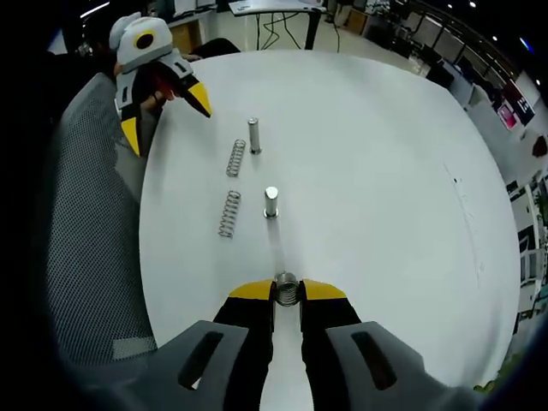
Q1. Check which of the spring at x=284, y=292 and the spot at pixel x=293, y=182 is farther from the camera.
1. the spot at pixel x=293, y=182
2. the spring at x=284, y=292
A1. 1. the spot at pixel x=293, y=182

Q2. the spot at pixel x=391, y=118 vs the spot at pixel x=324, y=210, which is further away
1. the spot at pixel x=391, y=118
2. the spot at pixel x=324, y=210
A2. 1. the spot at pixel x=391, y=118

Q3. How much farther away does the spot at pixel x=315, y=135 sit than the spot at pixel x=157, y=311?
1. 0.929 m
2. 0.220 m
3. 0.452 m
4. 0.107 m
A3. 4. 0.107 m

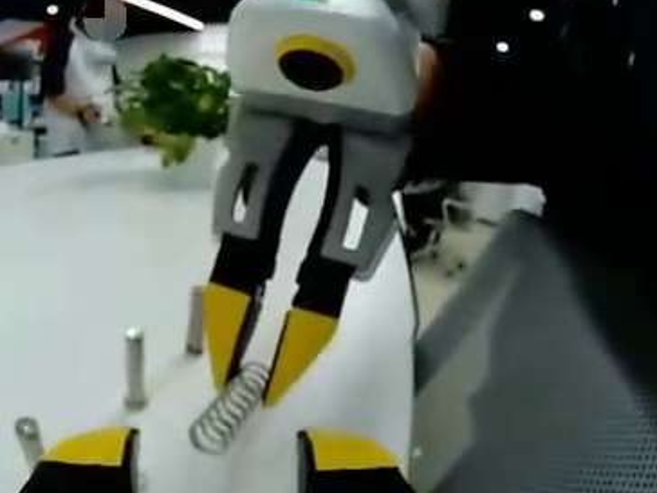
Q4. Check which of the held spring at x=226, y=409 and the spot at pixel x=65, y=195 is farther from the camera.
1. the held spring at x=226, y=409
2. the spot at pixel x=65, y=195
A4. 2. the spot at pixel x=65, y=195

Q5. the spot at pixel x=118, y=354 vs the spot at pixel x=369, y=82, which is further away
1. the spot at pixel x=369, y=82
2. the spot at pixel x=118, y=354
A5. 2. the spot at pixel x=118, y=354

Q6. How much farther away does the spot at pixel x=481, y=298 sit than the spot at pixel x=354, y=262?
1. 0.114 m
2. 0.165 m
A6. 2. 0.165 m

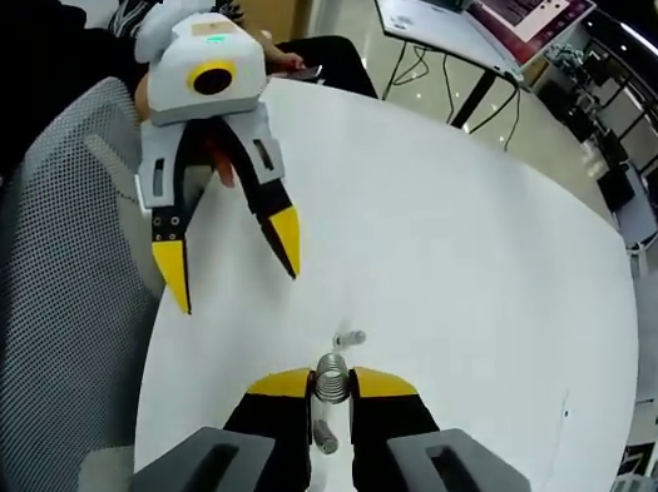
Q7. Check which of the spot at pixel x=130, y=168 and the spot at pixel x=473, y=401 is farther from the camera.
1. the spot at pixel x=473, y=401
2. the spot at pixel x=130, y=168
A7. 1. the spot at pixel x=473, y=401

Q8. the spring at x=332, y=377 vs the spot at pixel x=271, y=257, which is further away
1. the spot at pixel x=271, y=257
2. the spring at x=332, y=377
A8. 1. the spot at pixel x=271, y=257

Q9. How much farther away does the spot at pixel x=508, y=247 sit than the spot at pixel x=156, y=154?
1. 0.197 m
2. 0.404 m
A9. 1. 0.197 m

